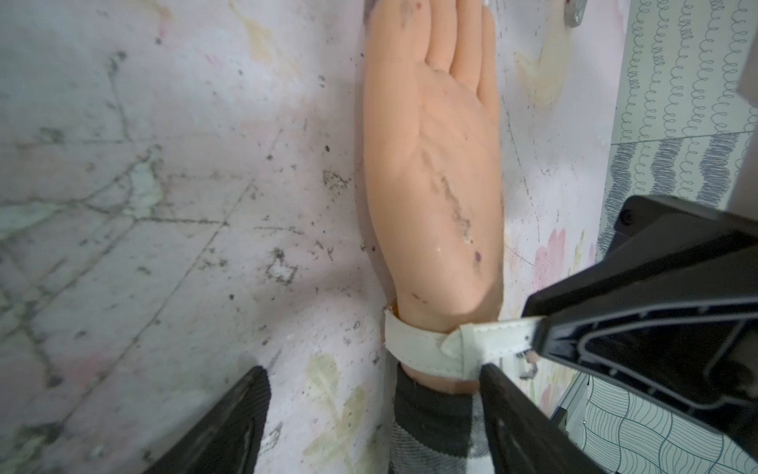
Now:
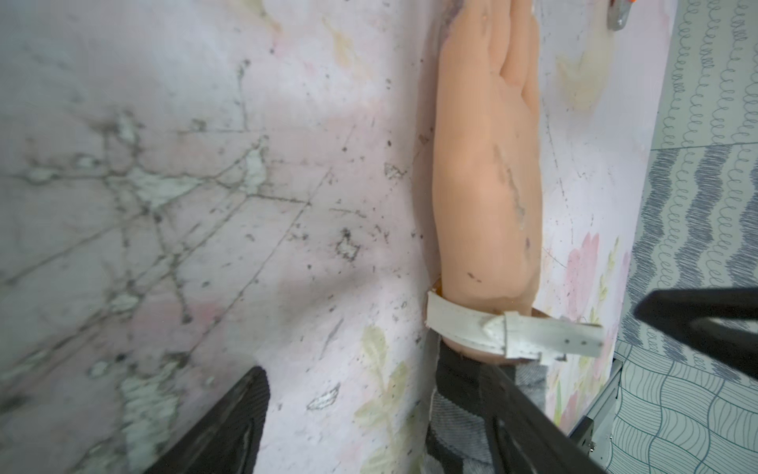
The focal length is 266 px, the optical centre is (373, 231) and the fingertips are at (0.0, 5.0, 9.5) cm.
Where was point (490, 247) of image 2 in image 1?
[433, 265]
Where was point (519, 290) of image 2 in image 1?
[472, 307]
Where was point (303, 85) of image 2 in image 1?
[207, 83]
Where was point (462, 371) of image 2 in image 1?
[417, 400]
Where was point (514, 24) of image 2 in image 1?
[461, 17]
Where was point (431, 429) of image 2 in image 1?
[390, 460]
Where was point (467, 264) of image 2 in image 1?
[410, 284]
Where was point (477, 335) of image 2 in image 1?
[433, 356]
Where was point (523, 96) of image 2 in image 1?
[478, 95]
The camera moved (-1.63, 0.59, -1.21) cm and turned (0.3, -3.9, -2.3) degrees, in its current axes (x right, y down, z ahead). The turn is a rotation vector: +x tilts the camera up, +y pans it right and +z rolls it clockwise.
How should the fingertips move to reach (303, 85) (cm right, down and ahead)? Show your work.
Same point in image 1: (207, 83)
Lens distortion: small
Corrected for the turn = (207, 83) rotated by (-0.3, 3.9, 2.3) degrees = (237, 84)
Disparity in x = 237 - 303 = -66 px
Pixels from centre = 237 - 373 = -136 px
Depth = (focal length · move right - pixels from centre · move ahead) / disparity = (266 · (-1.63) - (-136) · (-1.21)) / (-66) = (-433.58 - 164.56) / (-66) = -598.14 / (-66) = 9.1 cm
Right of the camera ≈ -2.4 cm
Down from the camera ≈ -4.6 cm
Offset = (right, down, depth) - fingertips = (-2.4, -4.6, 9.1) - (0.0, 5.0, 9.5) = (-2.4, -9.6, -0.4) cm
Between the fingers? no
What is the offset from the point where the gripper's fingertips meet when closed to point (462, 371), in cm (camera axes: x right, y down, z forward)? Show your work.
Same point in image 1: (417, 400)
Lens distortion: small
Corrected for the turn = (417, 400) rotated by (-0.3, 3.9, 2.3) degrees = (429, 406)
Disparity in y = 406 - 371 = 35 px
Pixels from centre = 406 - 231 = 175 px
Depth = (focal length · move down - pixels from centre · move ahead) / disparity = (266 · 0.59 - 175 · (-1.21)) / 35 = (156.94 - (-211.75)) / 35 = 368.69 / 35 = 10.5 cm
Right of the camera ≈ 3.5 cm
Down from the camera ≈ 5.2 cm
Offset = (right, down, depth) - fingertips = (3.5, 5.2, 10.5) - (0.0, 5.0, 9.5) = (3.5, 0.2, 1.0) cm
Between the fingers? maybe
